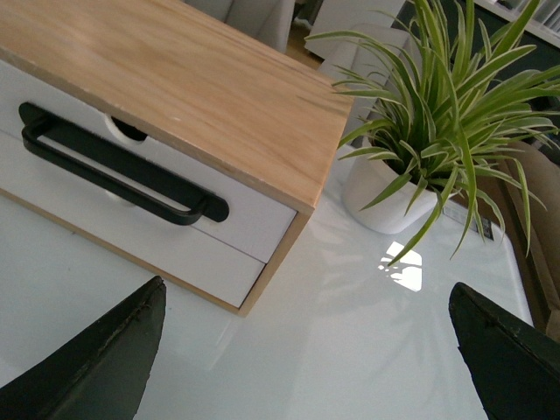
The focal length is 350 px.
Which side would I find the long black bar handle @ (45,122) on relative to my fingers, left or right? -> Left
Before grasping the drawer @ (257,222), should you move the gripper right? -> No
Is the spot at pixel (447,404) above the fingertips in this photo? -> No
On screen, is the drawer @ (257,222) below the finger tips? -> No
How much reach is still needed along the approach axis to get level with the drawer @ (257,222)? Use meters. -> Approximately 0.186 meters
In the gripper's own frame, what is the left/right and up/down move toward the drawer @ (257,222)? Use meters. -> Left 0.028 meters, down 0.090 meters
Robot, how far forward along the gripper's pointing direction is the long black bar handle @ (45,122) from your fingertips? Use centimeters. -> Approximately 21.8 centimeters
